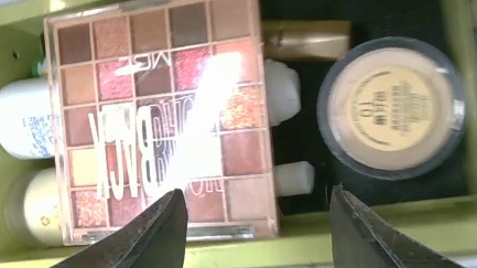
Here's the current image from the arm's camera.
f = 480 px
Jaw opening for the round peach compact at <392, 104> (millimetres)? 62 mm wide.
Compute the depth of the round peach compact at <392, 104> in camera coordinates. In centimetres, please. I'd estimate 20.6 cm.
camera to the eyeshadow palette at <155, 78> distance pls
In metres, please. Looks like 0.207 m.
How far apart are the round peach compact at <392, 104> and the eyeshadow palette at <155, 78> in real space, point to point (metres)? My estimate is 0.103 m.
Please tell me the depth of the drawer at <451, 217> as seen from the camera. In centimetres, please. The camera is 18.5 cm from the drawer at <451, 217>.
